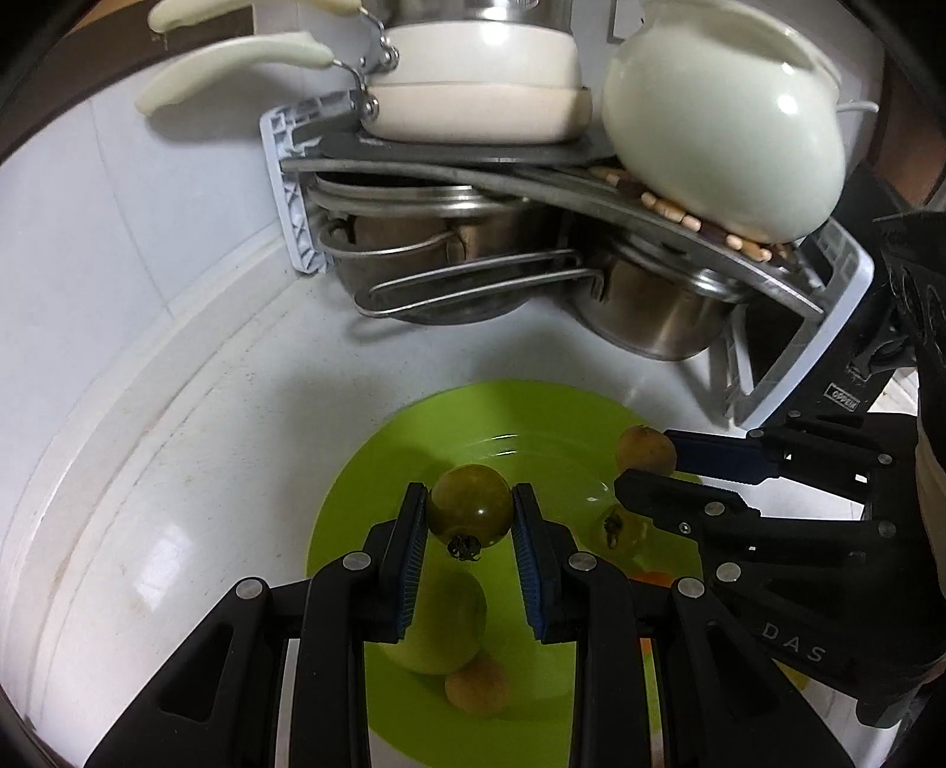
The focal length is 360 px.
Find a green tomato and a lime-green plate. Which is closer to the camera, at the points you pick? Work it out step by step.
Green tomato: pixel (469, 507), depth ≈ 10.3 cm
Lime-green plate: pixel (413, 448), depth ≈ 19.6 cm
Depths: 10.3 < 19.6
Closer to the camera: green tomato
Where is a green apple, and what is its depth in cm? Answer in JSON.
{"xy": [437, 633], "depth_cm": 11.3}
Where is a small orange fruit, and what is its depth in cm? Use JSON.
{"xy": [476, 688], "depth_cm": 11.4}
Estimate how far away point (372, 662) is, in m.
0.128
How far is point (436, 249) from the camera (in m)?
0.207
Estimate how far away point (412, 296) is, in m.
0.188
